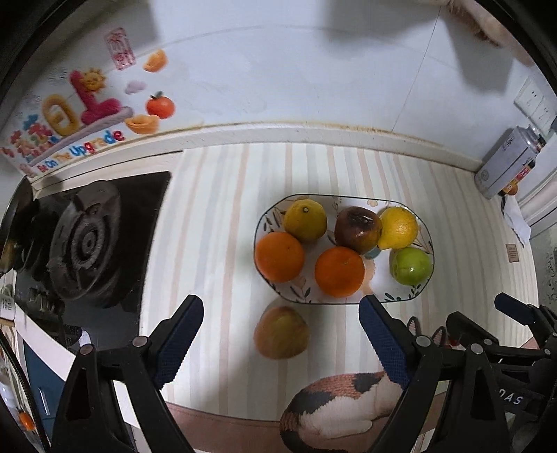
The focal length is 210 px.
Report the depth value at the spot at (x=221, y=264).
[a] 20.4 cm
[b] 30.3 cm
[b]
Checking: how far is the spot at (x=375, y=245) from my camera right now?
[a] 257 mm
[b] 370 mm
[a]
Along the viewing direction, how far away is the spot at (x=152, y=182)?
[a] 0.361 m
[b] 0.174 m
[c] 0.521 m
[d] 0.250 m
[a]
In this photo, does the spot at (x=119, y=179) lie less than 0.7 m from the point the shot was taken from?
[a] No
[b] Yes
[b]
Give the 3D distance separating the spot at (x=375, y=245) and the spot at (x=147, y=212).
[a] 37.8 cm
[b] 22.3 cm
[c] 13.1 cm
[a]
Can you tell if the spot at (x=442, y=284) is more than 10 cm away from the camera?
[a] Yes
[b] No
[a]
